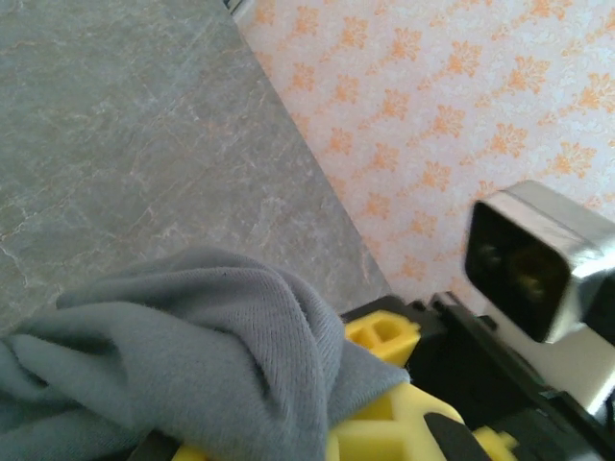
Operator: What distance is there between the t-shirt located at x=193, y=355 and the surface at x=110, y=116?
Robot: 0.428 meters
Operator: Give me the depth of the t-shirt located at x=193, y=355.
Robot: 0.070 meters
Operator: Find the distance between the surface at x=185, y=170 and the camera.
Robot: 0.469 meters
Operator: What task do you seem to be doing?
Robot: Handling a piece of grey cloth
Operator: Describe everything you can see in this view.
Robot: A piece of soft grey fabric is bunched up against your yellow and black gripper, above a grey marble-patterned surface. Beside that surface is a pale area with an orange floral pattern. A silver and black camera-like device is mounted on the right.
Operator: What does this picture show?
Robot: It shows grey cloth bunched at a yellow and black gripper, with a grey marbled surface and an orange floral pattern behind it.
